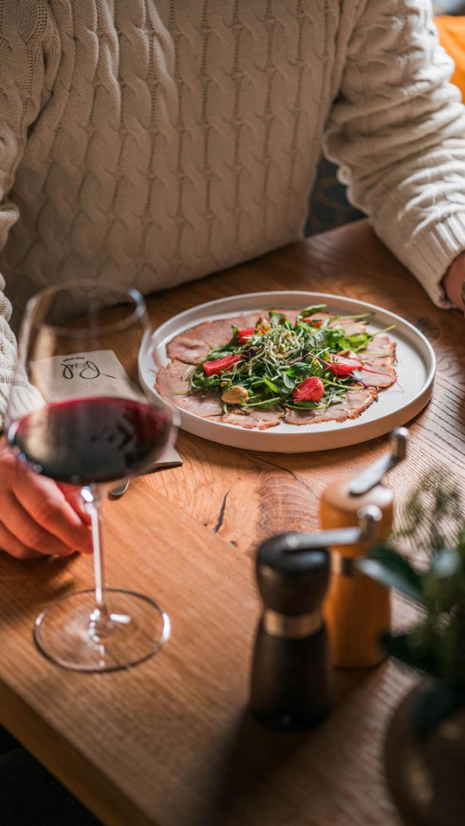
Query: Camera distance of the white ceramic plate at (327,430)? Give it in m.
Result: 1.054m
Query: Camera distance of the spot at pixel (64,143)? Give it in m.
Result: 1.204m
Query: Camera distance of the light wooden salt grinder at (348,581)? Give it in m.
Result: 0.814m
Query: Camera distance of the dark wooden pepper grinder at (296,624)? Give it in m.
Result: 0.771m
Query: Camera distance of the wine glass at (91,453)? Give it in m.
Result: 0.783m
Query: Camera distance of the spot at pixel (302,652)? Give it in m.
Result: 0.776m
